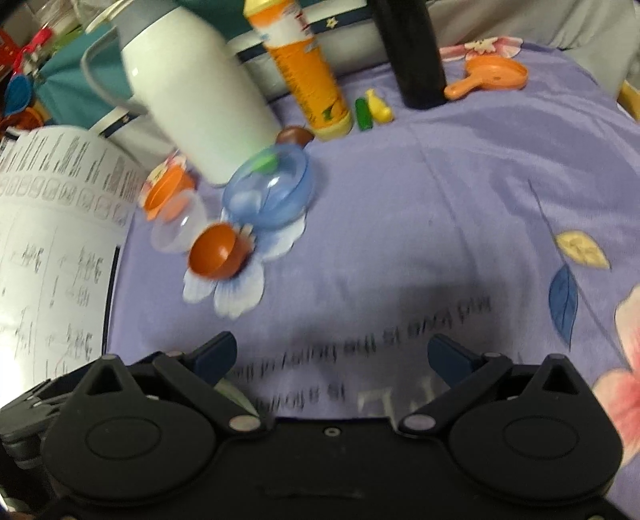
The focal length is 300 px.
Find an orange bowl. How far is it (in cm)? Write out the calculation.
Location: (216, 251)
Endpoints: (205, 279), (233, 227)
Size in pixels = √((233 − 205)² + (279 − 227)²) = 59 px
True size ≈ 6.1 cm
Depth = focal length × true size / size in pixels = 300 × 6.1 / 59 = 31.0 cm
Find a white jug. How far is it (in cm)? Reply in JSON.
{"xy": [200, 108], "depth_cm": 30.2}
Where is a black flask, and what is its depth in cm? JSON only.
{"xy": [416, 52], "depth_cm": 26.4}
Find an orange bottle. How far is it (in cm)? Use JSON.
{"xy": [308, 68], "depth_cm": 27.2}
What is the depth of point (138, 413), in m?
0.050
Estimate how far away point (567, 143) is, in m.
0.222
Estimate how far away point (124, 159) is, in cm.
49.3
